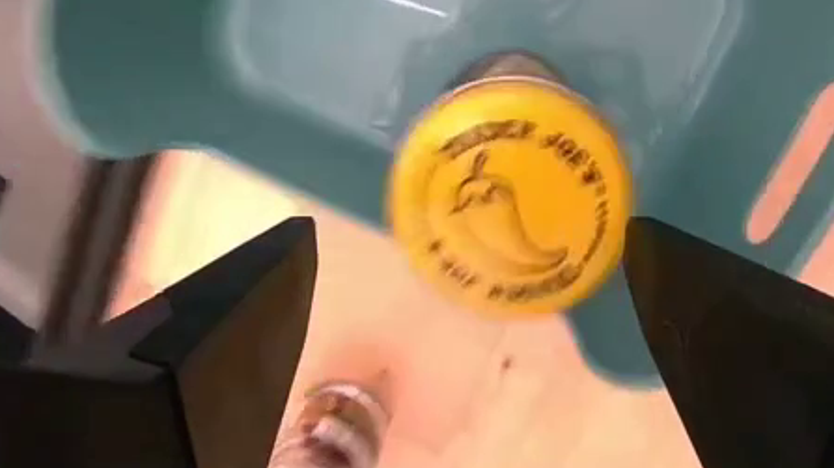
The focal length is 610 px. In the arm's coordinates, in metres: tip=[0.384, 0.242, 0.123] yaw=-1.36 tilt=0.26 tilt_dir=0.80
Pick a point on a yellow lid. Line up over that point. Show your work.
Yellow lid: pixel (510, 185)
Where the gripper would land: (471, 241)
Gap right in the picture ≈ 0.008 m
Gap up in the picture ≈ 0.012 m
Picture right, in the arm's axes = (cos(yaw), sin(yaw)) = (cos(-1.36), sin(-1.36)) = (0.209, -0.978)
Picture up, in the arm's axes = (-sin(yaw), cos(yaw)) = (0.978, 0.209)
Move = gap right × picture right + gap up × picture up = 0.008 × (0.209, -0.978) + 0.012 × (0.978, 0.209) = (0.013, -0.005) m
Target = tip + move = (0.384, 0.242) + (0.013, -0.005) = (0.397, 0.237) m
Length of the move = √(0.013² + (-0.005)²) = 0.014 m
Lined up before the move (within 0.02 m)? 0.014 < 0.02, so yes
